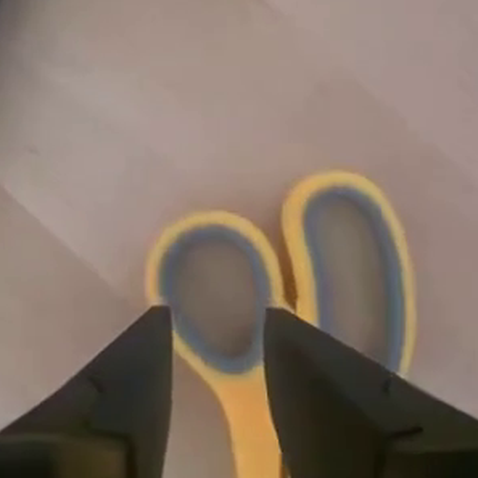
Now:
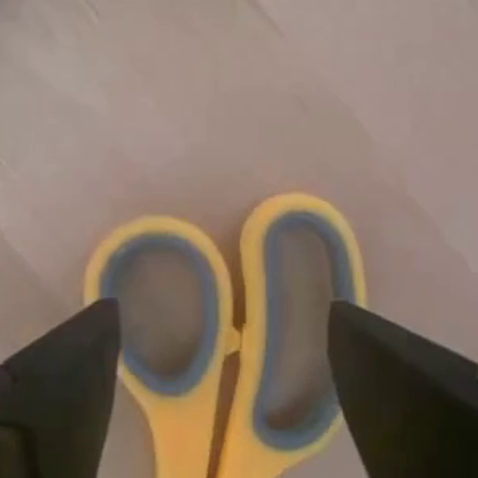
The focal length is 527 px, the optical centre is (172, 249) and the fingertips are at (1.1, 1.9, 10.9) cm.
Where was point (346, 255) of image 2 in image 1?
[384, 221]
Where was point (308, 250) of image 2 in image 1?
[348, 219]
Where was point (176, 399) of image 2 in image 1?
[241, 377]
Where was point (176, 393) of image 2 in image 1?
[241, 371]
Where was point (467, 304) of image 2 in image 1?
out of view
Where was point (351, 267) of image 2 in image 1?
[391, 232]
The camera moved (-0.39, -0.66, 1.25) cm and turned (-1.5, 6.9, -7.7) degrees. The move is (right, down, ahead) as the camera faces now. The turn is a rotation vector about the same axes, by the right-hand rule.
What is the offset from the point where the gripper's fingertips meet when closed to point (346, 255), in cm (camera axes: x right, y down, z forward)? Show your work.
Match in image 1: (384, 221)
Lens distortion: small
Without the rotation = (384, 221) rotated by (1.5, -6.9, 7.7) degrees = (316, 232)
Parallax in x = 316 − 346 = -30 px
Pixels from centre = 316 − 172 = 144 px
Depth = (focal length × move right − pixels from centre × move ahead) ÷ parallax = (527 × (-0.39) − 144 × 1.25) ÷ (-30) = (-205.53 − 180) ÷ (-30) = -385.53 ÷ (-30) = 12.9 cm
Right of the camera = (x − centre x) × depth ÷ focal length = (346 − 172) × 12.9 ÷ 527 = 4.3 cm
Down from the camera = (y − centre y) × depth ÷ focal length = (255 − 249) × 12.9 ÷ 527 = 0.1 cm
From the fingertips = (right, down, depth) − fingertips = (4.3, 0.1, 12.9) − (1.1, 1.9, 10.9) = (3.2, -1.8, 2.0) cm
Would closing now pinch that exact spot? no
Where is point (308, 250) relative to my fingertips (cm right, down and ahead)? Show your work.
Match in image 1: (348, 219)
Lens distortion: small
Without the rotation = (348, 219) rotated by (1.5, -6.9, 7.7) degrees = (283, 225)
Parallax in x = 283 − 308 = -25 px
Pixels from centre = 283 − 172 = 111 px
Depth = (focal length × move right − pixels from centre × move ahead) ÷ parallax = (527 × (-0.39) − 111 × 1.25) ÷ (-25) = (-205.53 − 138.75) ÷ (-25) = -344.28 ÷ (-25) = 13.8 cm
Right of the camera = (x − centre x) × depth ÷ focal length = (308 − 172) × 13.8 ÷ 527 = 3.6 cm
Down from the camera = (y − centre y) × depth ÷ focal length = (250 − 249) × 13.8 ÷ 527 = 0.0 cm
From the fingertips = (right, down, depth) − fingertips = (3.6, 0.0, 13.8) − (1.1, 1.9, 10.9) = (2.5, -1.9, 2.9) cm
Would closing now pinch that exact spot? no
